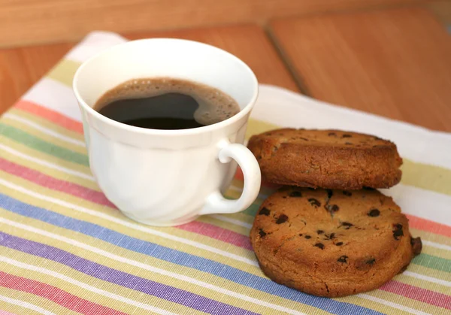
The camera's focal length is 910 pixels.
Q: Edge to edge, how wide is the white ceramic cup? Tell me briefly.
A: Maybe 8.4 cm.
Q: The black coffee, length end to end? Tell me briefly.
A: 7.0 cm end to end.
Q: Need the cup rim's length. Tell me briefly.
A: I'd say 8.1 cm.
